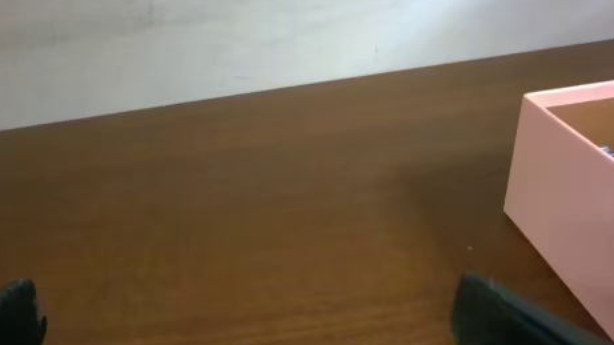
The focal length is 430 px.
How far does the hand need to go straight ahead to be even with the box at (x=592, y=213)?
About 12.6cm.
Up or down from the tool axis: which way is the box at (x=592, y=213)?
Down.
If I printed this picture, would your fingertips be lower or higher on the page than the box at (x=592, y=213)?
Lower.
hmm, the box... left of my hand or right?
Right.
